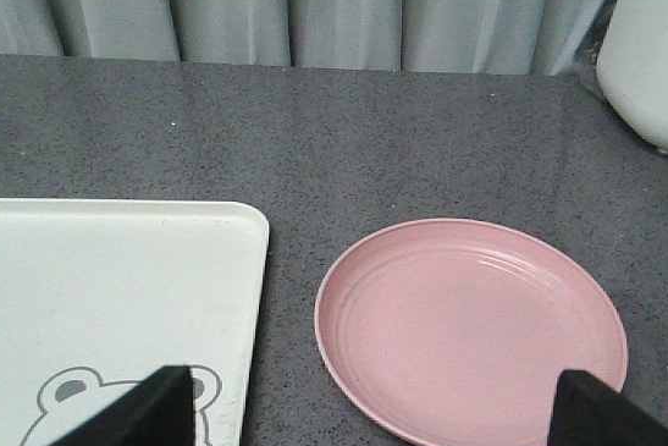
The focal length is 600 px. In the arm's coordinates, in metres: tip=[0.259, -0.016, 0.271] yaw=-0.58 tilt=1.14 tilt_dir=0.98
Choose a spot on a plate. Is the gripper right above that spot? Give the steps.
Plate: pixel (453, 321)
Where the gripper would land: below the image
Error right in the image: about 0.062 m
Error up in the image: about 0.199 m
Image right, in the arm's axes = (cos(yaw), sin(yaw)) = (cos(-0.58), sin(-0.58)) = (0.836, -0.548)
Image up, in the arm's axes = (-sin(yaw), cos(yaw)) = (0.548, 0.836)
Move = error right * image right + error up * image up = 0.062 * (0.836, -0.548) + 0.199 * (0.548, 0.836) = (0.161, 0.132) m
Goal = tip + move = (0.259, -0.016) + (0.161, 0.132) = (0.420, 0.116) m
Distance to move = sqrt(0.161^2 + 0.132^2) = 0.208 m
Lined up (within 0.02 m)? 0.208 >= 0.02, so no
